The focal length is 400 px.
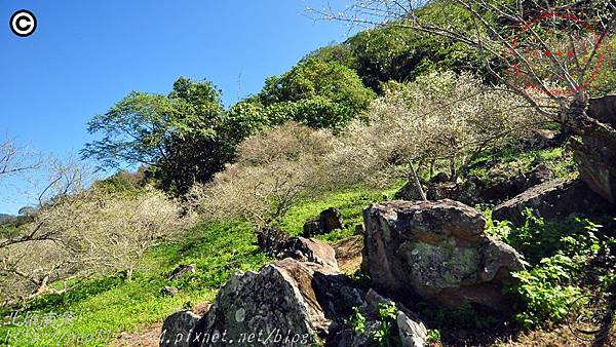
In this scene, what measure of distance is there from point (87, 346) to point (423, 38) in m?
9.22

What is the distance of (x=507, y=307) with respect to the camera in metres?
5.12

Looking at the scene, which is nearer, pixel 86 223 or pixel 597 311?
pixel 597 311

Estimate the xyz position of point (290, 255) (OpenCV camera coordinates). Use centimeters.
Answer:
(-50, 229, 1110)

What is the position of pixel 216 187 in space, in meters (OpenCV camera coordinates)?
(-6.67, 1.01, 28.70)

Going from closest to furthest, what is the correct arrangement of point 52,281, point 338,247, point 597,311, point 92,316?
point 597,311 → point 92,316 → point 338,247 → point 52,281

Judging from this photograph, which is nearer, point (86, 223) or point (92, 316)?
point (92, 316)

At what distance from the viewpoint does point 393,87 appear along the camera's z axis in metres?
36.6

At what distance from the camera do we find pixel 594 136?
616 cm

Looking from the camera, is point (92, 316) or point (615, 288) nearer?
point (615, 288)

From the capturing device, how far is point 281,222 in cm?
2306

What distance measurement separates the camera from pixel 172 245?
27.5 m

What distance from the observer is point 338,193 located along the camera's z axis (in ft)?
90.0

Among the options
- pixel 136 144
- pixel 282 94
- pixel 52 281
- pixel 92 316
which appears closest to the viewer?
pixel 92 316

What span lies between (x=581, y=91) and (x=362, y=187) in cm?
1612

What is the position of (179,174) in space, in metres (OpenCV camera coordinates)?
(-13.66, 0.05, 41.91)

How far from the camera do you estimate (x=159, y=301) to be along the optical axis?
12.8 metres

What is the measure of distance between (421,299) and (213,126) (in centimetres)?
3874

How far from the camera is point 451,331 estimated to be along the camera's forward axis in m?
5.01

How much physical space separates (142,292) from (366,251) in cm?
1232

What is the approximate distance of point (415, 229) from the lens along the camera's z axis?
18.6 ft

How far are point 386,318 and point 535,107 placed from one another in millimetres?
3884

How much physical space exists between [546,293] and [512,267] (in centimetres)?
46
